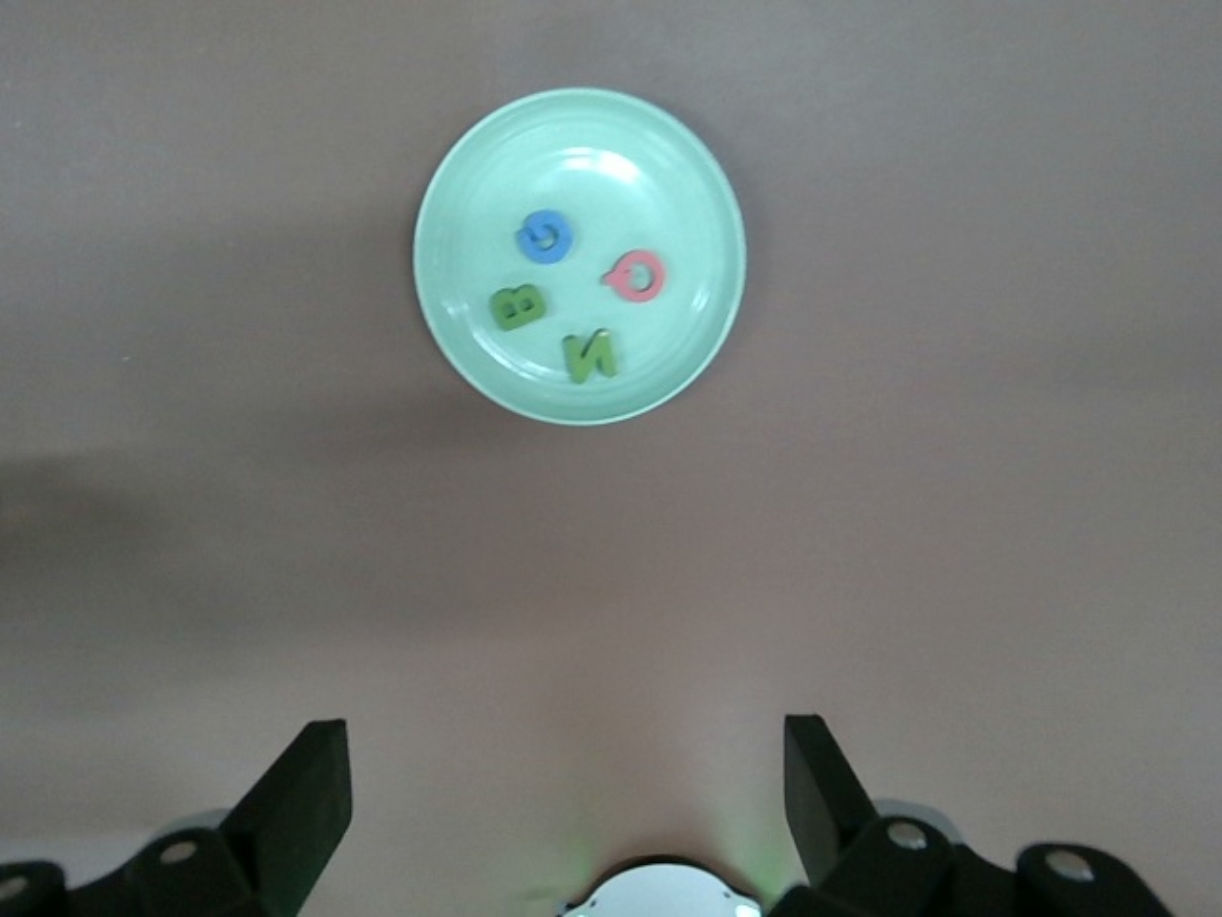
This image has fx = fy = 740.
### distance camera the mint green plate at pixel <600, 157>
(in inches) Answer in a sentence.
The mint green plate at pixel <600, 157> sits 17.3 inches from the camera.

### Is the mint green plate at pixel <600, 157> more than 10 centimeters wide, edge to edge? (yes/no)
yes

